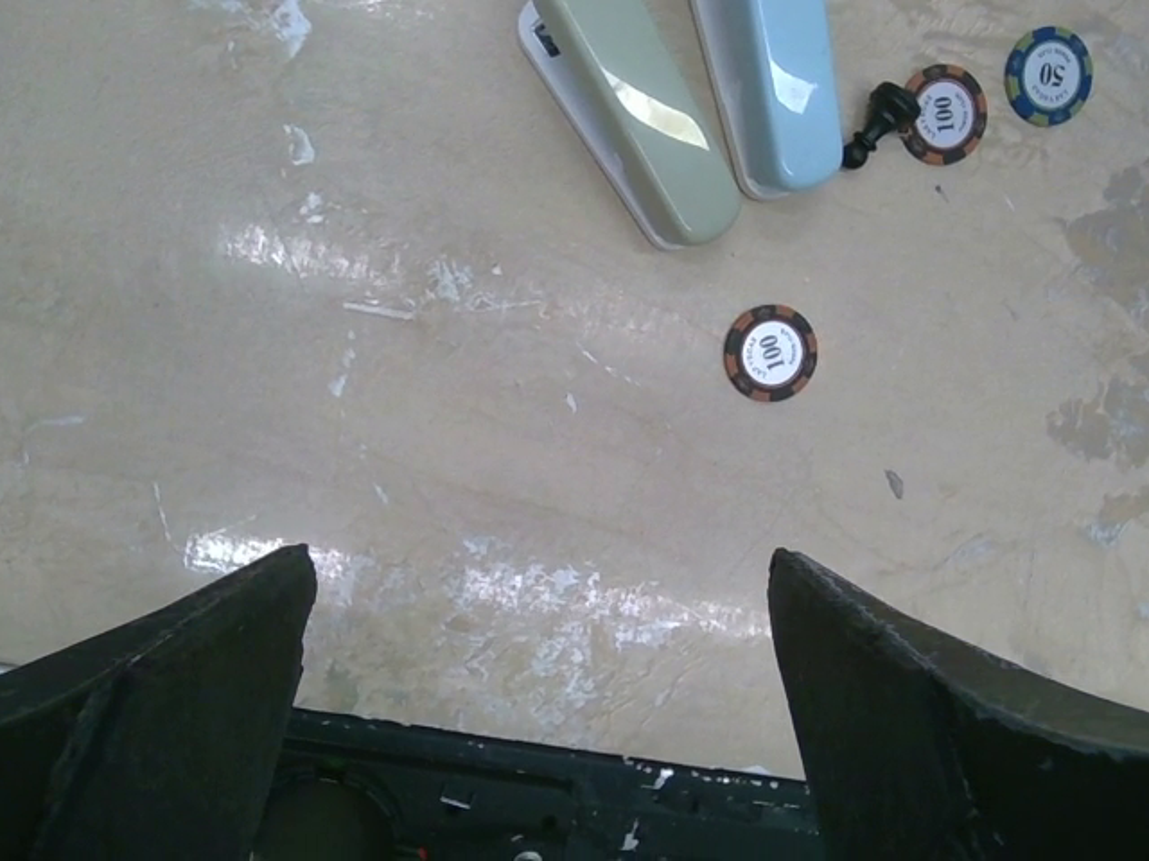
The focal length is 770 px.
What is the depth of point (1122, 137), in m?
0.333
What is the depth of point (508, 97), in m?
0.289
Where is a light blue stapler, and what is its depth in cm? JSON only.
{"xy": [763, 36], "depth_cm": 25.5}
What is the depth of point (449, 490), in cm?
30.4
